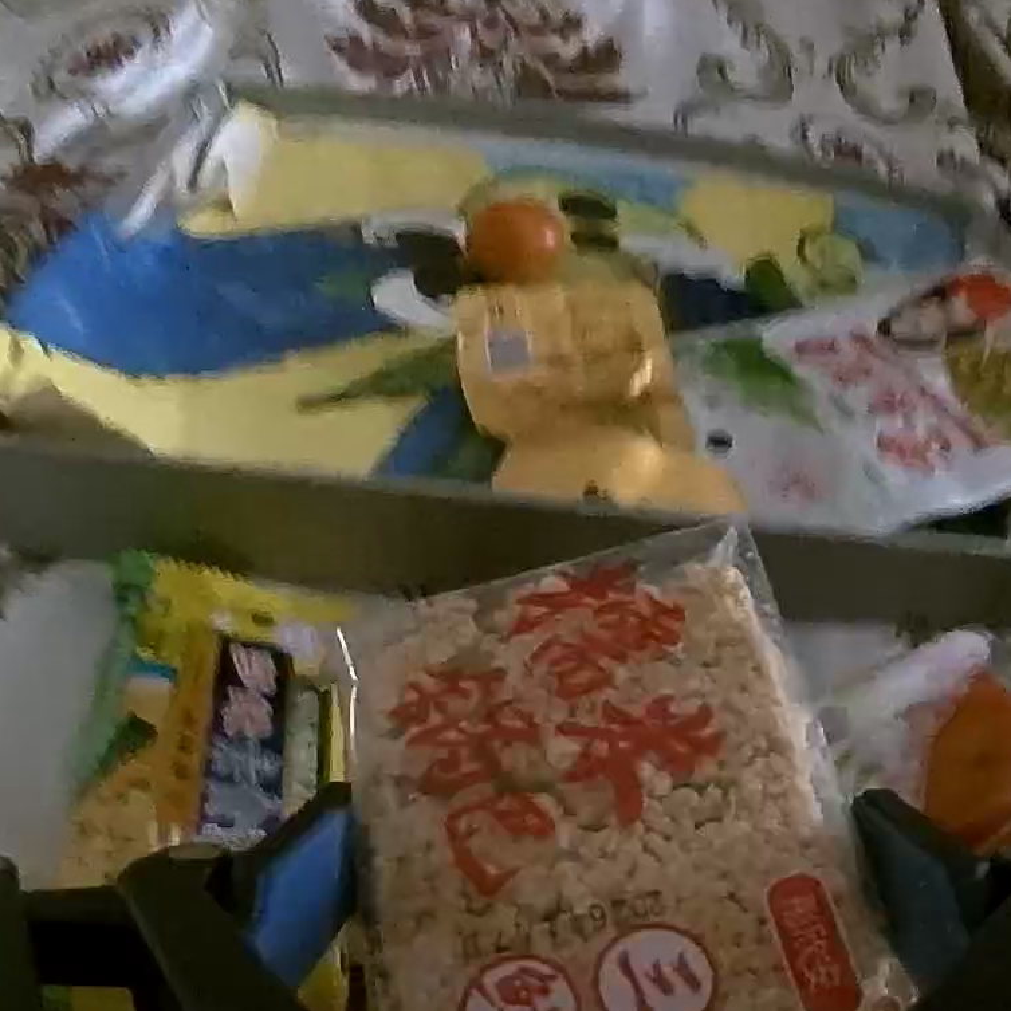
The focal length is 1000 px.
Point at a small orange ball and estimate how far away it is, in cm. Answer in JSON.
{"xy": [515, 239], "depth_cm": 32.6}
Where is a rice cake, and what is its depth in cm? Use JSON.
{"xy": [600, 789], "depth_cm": 13.8}
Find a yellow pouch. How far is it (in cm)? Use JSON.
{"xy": [566, 360], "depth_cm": 28.3}
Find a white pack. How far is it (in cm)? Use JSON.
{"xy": [921, 413], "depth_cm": 28.2}
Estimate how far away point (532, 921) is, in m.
0.129
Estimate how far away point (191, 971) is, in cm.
7.5
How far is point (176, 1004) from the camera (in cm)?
7.0
